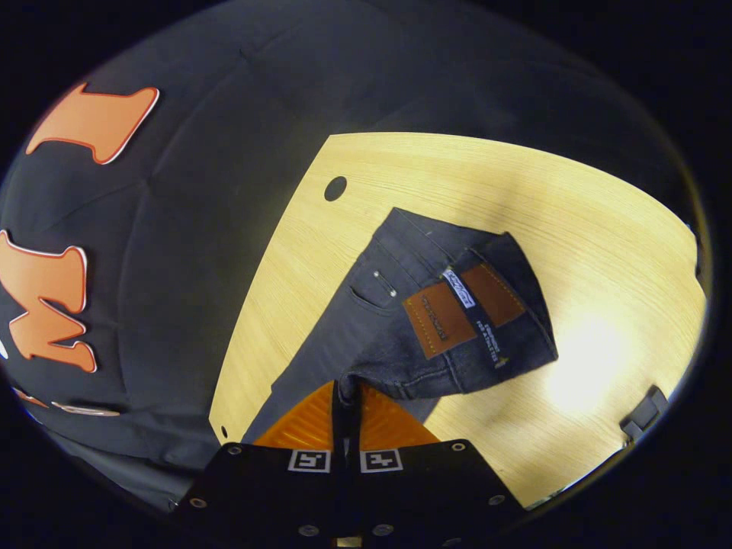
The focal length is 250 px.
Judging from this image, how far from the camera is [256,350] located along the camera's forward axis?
481mm

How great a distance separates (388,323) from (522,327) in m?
0.147

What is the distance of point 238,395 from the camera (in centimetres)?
52.3

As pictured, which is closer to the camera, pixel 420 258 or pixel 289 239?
pixel 420 258

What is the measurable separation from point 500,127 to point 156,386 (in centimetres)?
127.2

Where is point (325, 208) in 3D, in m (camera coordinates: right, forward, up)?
(-0.071, 0.426, 0.137)

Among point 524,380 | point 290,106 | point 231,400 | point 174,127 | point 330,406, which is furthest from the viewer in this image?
point 231,400

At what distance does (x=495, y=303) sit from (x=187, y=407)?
3.230 feet

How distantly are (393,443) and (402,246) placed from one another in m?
0.251

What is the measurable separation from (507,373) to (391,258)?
0.199m

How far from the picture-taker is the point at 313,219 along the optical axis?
1.452 ft

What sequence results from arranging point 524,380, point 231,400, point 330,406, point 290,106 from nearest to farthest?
point 330,406 < point 524,380 < point 290,106 < point 231,400

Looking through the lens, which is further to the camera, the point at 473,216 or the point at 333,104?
the point at 333,104

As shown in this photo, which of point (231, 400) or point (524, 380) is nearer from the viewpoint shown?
point (524, 380)

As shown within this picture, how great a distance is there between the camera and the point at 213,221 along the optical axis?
40.0 cm

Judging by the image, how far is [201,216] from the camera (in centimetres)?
37.4

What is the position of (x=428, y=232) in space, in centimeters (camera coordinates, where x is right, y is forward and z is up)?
(7.5, 27.7, 5.6)

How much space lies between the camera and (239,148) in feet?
1.178

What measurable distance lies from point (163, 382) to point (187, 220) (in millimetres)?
540

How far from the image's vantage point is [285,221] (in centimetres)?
51.2

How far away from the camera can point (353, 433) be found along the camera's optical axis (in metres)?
0.078

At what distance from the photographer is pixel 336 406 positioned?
0.331 ft

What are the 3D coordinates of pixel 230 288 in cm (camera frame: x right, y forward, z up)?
(-31.7, 50.9, -3.6)
